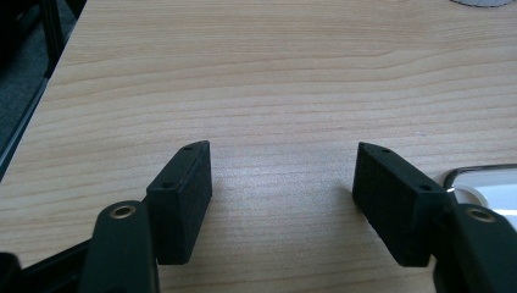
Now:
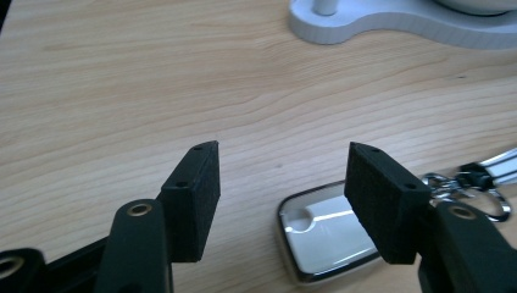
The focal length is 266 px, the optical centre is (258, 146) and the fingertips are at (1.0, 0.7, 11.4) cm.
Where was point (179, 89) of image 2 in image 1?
[297, 30]
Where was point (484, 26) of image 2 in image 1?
out of view
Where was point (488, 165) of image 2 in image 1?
out of view
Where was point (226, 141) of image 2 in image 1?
[352, 94]
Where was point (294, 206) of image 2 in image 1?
[458, 185]
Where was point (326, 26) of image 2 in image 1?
out of view
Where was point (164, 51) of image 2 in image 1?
out of view
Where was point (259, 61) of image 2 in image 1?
[390, 14]
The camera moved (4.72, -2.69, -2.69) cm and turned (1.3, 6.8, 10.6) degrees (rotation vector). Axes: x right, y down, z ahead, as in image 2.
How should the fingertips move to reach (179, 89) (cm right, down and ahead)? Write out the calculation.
Same point in image 1: (297, 30)
Lens distortion: small
Corrected for the turn = (297, 30) rotated by (-1.3, -6.8, -10.6) degrees = (244, 35)
Disparity in x = 244 - 179 = 65 px
Pixels from centre = 244 - 258 = -14 px
Depth = (focal length × move right - pixels from centre × move ahead) / disparity = (266 × 4.72 - (-14) × (-2.69)) / 65 = (1255.52 - 37.66) / 65 = 1217.86 / 65 = 18.7 cm
Right of the camera = (x - centre x) × depth / focal length = (179 - 258) × 18.7 / 266 = -5.6 cm
Down from the camera = (y - centre y) × depth / focal length = (89 - 146) × 18.7 / 266 = -4.0 cm
Offset = (right, down, depth) - fingertips = (-5.6, -4.0, 18.7) - (1.0, 0.7, 11.4) = (-6.6, -4.7, 7.3) cm
Between the fingers? no
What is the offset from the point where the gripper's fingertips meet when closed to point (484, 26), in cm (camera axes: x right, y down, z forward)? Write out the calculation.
Same point in image 1: out of view, so can't triangulate
Depth by eye ≈ 21.0 cm
Right of the camera ≈ 18.0 cm
Down from the camera ≈ -9.6 cm
Offset = (right, down, depth) - fingertips = (18.0, -9.6, 21.0) - (1.0, 0.7, 11.4) = (17.0, -10.3, 9.6) cm
Between the fingers? no
